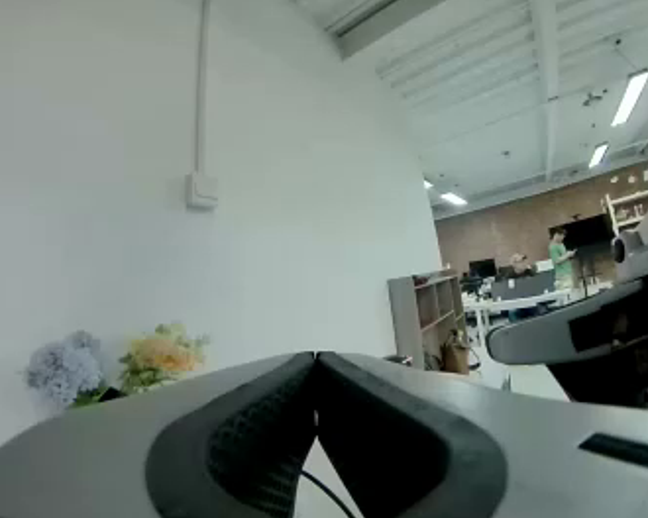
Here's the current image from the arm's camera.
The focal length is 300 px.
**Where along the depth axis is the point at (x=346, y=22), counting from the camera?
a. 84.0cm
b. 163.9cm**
b. 163.9cm

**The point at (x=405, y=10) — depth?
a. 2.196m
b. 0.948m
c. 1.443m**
c. 1.443m

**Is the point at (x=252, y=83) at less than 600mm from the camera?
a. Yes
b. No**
b. No

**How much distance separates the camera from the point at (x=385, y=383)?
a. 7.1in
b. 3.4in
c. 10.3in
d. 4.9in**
b. 3.4in

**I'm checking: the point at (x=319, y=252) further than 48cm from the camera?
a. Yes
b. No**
a. Yes

